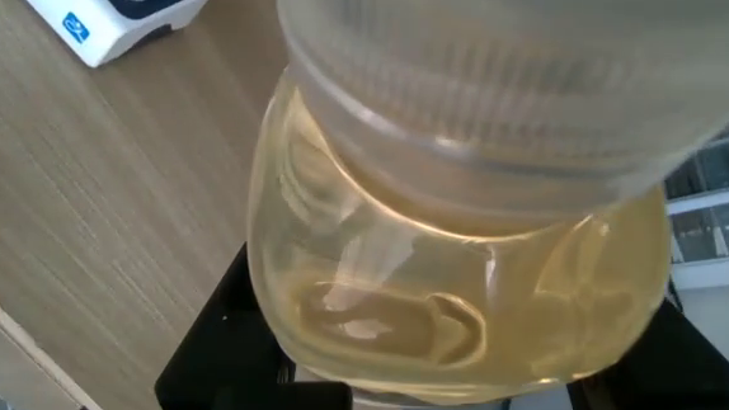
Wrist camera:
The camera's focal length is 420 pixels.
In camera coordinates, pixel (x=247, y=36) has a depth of 39.0 centimetres.
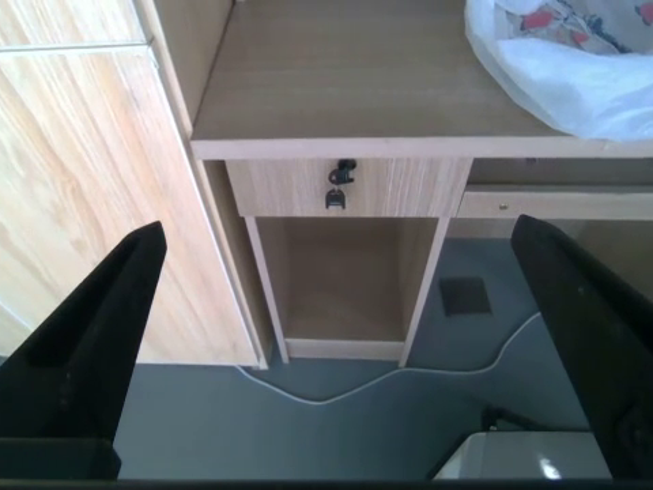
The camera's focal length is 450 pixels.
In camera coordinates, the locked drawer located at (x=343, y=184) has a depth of 56.9 centimetres.
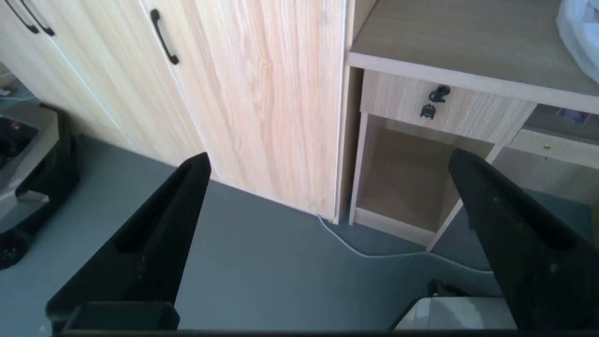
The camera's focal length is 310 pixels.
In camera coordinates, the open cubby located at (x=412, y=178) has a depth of 108.3 centimetres.
